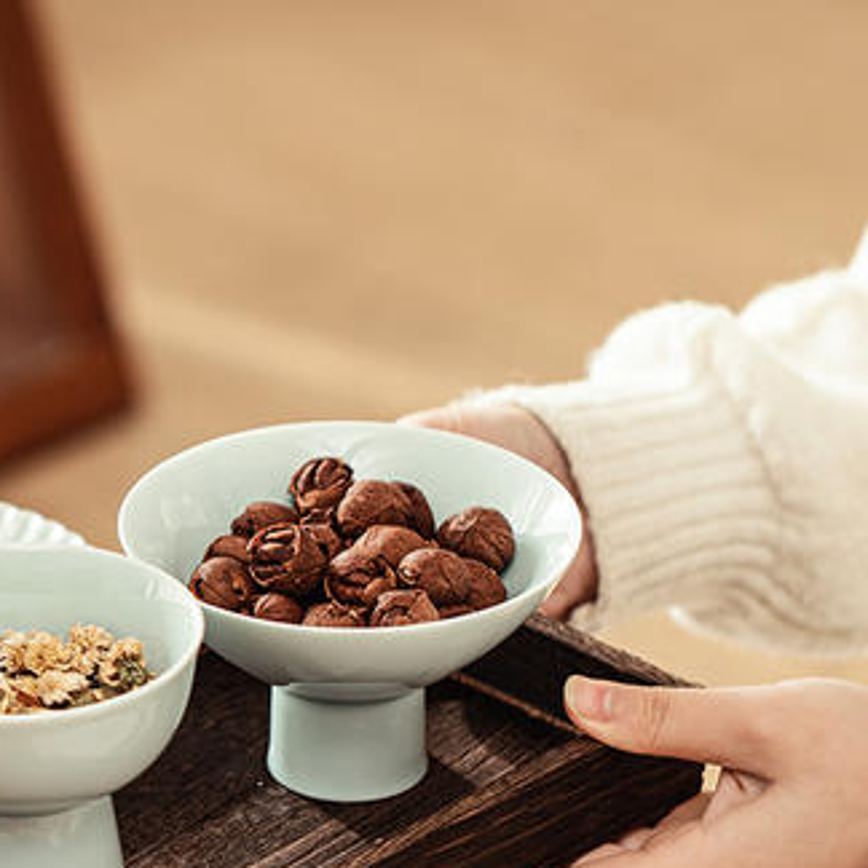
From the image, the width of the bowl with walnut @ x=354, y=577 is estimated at 11.4cm.
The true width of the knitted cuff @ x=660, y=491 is 8.0cm.
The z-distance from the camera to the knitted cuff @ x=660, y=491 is 126.0cm.
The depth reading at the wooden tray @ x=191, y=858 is 104.5cm.
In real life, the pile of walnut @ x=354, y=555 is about 8.2cm long.
